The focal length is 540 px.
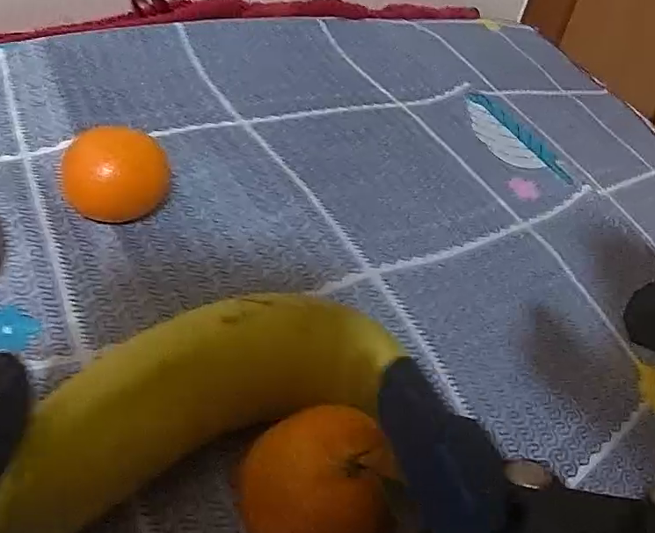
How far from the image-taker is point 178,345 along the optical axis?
0.128 m

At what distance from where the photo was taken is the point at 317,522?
0.109 m

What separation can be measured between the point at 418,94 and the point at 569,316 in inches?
6.68

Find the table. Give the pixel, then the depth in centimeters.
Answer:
(516,216), 26.7 centimeters

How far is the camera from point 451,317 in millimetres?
206

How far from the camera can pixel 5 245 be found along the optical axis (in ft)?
0.541

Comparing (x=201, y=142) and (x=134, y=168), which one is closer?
(x=134, y=168)

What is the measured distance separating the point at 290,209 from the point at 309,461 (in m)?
0.126

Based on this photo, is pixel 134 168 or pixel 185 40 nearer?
pixel 134 168

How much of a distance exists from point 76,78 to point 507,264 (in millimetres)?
227

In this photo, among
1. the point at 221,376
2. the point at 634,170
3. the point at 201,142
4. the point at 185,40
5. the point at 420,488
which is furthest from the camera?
the point at 634,170

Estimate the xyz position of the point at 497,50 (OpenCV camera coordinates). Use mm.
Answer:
(155, -179, 429)

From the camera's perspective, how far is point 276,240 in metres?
0.206

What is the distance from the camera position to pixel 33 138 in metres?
0.206

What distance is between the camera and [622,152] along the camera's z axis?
0.379 m

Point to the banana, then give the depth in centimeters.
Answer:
(173, 427), 12.2 centimeters

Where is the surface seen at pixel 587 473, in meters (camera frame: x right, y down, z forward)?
(0.099, 0.076, 0.173)

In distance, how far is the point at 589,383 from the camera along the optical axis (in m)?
0.204
